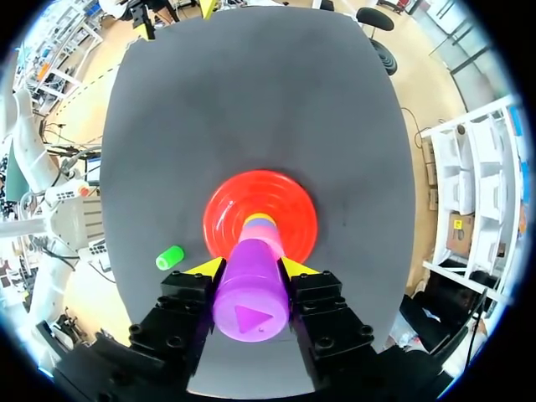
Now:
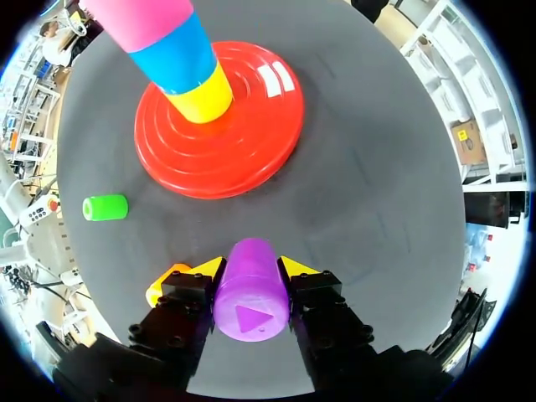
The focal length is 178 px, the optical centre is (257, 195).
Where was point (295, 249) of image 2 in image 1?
hidden
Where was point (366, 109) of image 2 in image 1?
[351, 253]
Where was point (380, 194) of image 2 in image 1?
hidden
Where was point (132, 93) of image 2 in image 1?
[199, 168]
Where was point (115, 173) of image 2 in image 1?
[177, 231]
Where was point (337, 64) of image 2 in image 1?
[353, 216]
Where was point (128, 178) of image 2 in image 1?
[189, 241]
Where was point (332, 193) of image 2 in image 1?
hidden
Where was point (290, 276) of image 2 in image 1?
on the gripper
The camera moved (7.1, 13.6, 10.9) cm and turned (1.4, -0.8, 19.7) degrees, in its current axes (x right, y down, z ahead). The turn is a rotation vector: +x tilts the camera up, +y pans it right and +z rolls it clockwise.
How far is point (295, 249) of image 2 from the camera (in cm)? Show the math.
Match in image 1: hidden, so can't triangulate
Depth by eye ≈ 15.2 cm
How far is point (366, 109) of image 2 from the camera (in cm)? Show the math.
Match in image 1: (351, 253)
Lens distortion: too large to triangulate
Depth by eye ≈ 14.6 cm
